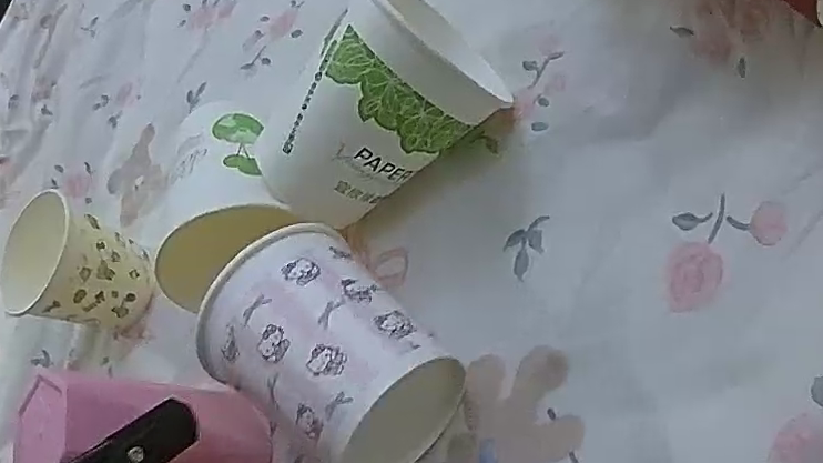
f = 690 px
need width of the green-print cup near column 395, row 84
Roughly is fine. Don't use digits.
fifty-five millimetres

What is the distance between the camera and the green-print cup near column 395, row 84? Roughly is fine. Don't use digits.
two hundred fifteen millimetres

